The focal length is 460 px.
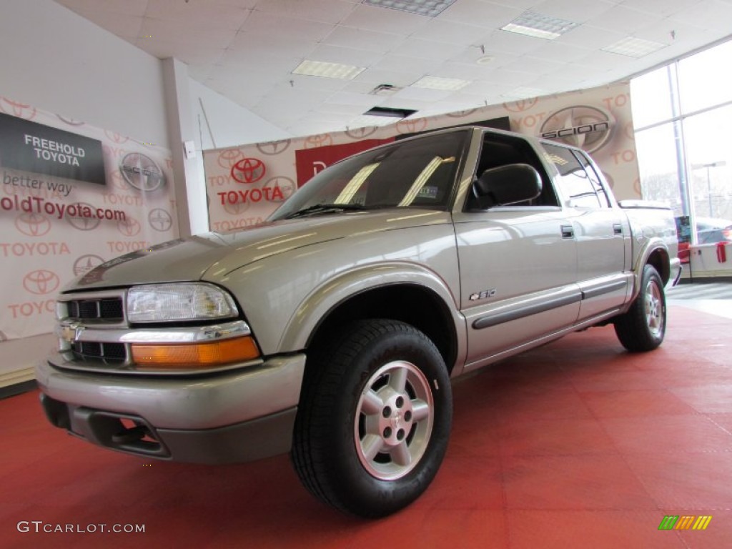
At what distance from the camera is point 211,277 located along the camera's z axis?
1.34m

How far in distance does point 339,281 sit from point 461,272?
64cm

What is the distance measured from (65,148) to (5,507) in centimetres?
424

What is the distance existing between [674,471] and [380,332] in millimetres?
1321

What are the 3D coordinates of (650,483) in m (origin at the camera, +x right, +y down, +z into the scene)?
(1.07, 0.79, 1.75)

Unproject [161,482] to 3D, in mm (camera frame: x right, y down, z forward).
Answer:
(-942, 962, 2143)

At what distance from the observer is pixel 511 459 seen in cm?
205

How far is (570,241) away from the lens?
2.58 metres

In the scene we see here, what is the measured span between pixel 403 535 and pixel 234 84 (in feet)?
30.3

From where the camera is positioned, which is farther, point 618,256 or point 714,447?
point 618,256

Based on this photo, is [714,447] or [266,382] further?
[714,447]

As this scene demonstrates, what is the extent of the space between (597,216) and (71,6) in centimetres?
644

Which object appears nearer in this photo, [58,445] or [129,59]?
[58,445]

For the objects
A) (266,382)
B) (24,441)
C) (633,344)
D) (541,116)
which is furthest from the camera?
(541,116)

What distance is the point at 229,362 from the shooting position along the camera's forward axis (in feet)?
4.33

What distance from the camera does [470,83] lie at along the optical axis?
10.3 metres

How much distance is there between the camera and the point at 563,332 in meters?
2.64

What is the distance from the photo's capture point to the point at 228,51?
298 inches

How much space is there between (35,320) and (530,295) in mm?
4676

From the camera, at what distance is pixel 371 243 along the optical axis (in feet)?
5.45

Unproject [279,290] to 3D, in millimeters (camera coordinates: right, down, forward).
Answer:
(-257, 48, 1385)

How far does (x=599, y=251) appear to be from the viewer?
2854 millimetres

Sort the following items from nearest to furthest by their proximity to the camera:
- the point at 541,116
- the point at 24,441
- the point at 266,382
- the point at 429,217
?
the point at 266,382 → the point at 429,217 → the point at 24,441 → the point at 541,116
